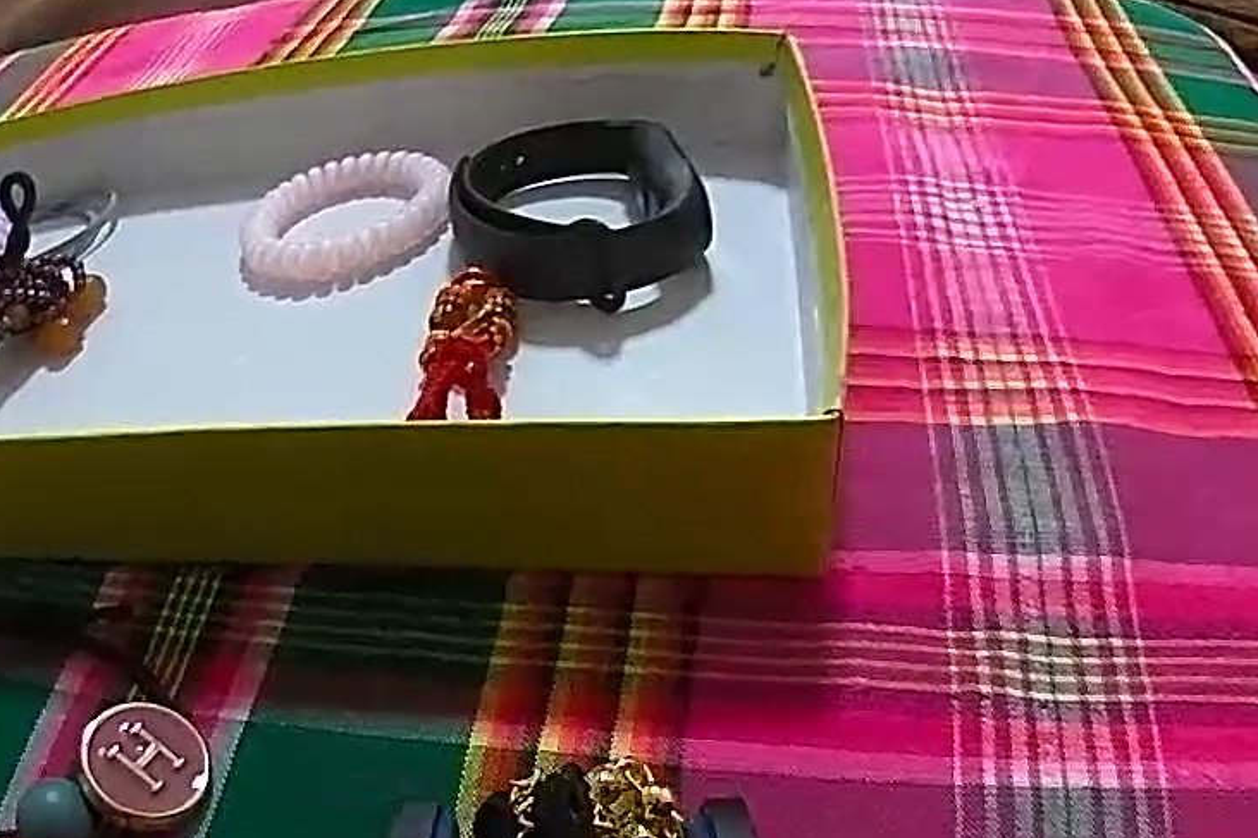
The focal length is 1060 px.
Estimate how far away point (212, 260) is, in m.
0.248
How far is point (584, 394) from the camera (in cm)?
19.8
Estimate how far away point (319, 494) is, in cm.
16.1
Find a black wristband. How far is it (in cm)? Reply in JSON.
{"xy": [592, 257], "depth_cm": 20.4}
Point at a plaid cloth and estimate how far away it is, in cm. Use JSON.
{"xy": [1186, 723], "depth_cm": 13.9}
